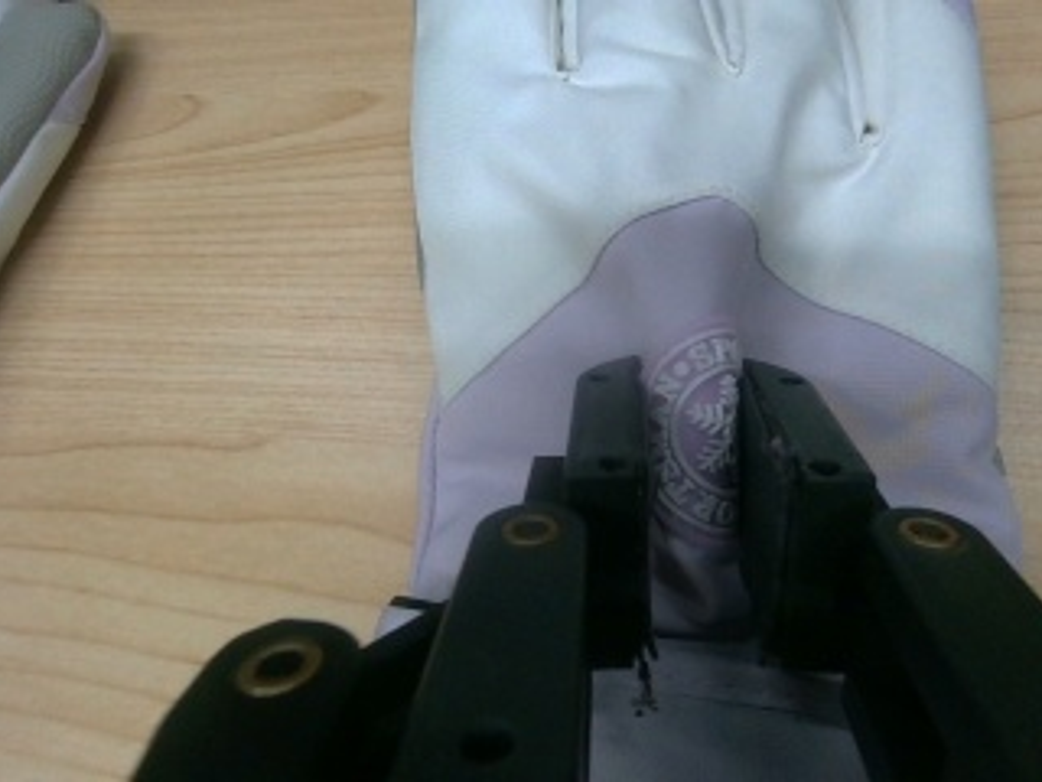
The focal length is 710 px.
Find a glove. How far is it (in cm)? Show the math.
Location: (701, 164)
Edge pixels: (431, 317), (994, 317)
Apparent size = 994 - 431 = 563 px
Real size ≈ 8.7 cm
Depth = focal length × real size / apparent size = 710 × 8.7 / 563 = 11.0 cm
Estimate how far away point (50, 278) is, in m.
0.173
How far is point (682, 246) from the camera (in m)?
0.098
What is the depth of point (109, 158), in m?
0.187
